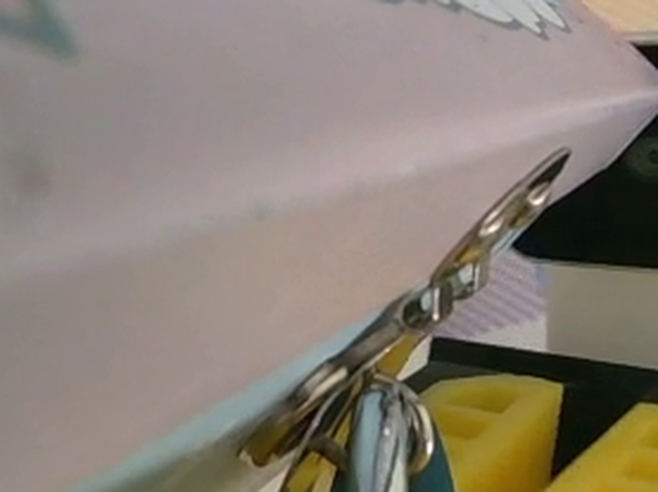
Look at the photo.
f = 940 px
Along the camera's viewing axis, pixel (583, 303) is 19.1cm out.
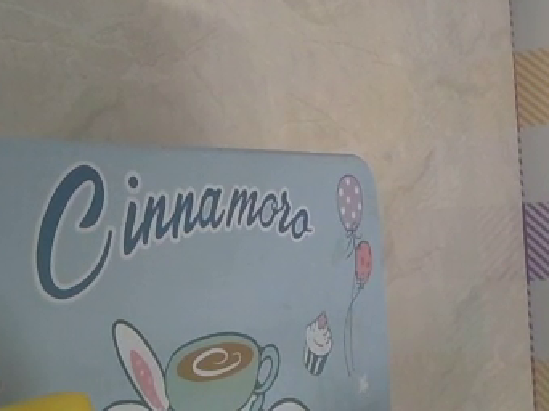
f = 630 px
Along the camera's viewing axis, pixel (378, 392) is 20.0cm out.
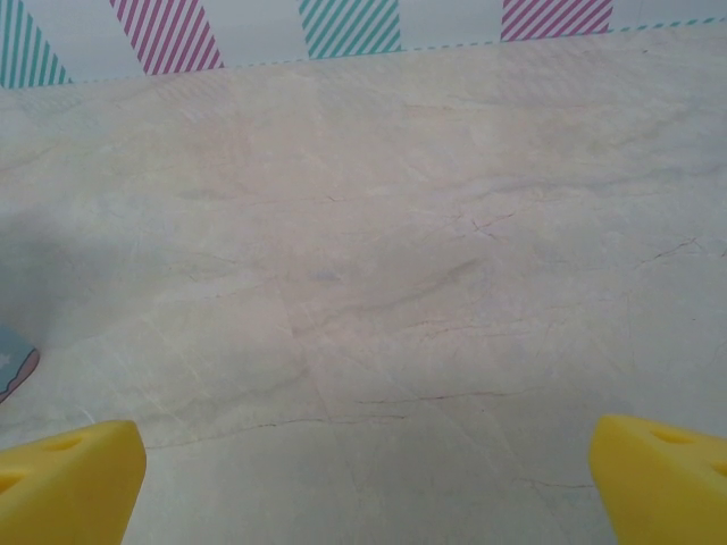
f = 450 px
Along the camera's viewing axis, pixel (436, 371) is 18.4cm out.
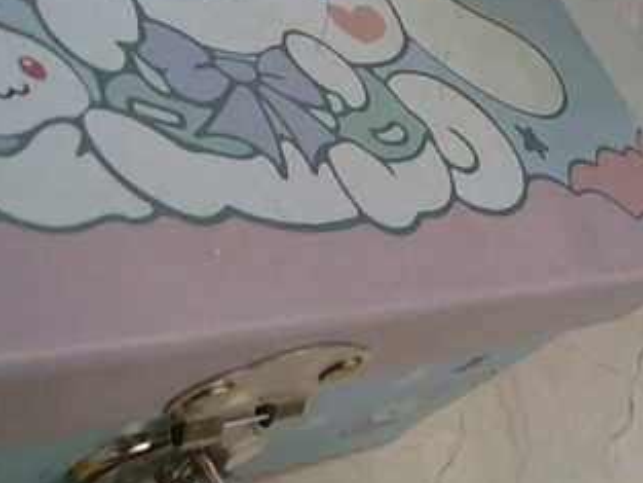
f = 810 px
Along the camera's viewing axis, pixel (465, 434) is 18.1cm out.
